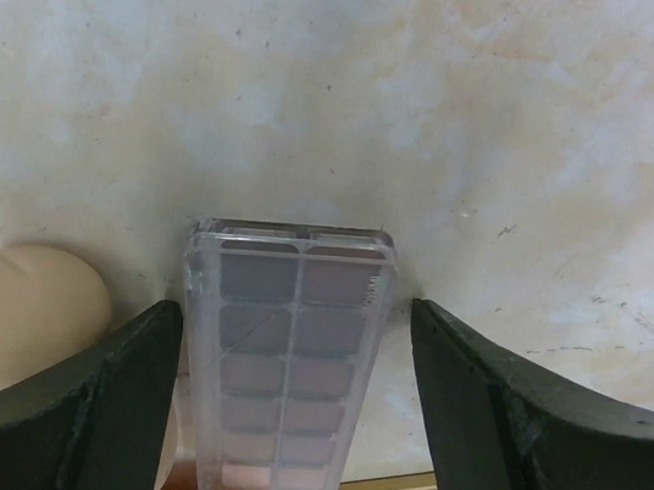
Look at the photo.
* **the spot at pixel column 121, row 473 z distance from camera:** 99 millimeters
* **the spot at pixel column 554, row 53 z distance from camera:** 107 millimeters
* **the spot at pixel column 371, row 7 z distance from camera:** 100 millimeters
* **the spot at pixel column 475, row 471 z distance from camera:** 101 millimeters
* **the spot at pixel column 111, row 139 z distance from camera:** 115 millimeters
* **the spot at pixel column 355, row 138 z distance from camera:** 117 millimeters
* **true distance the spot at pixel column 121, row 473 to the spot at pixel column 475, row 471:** 68 millimeters
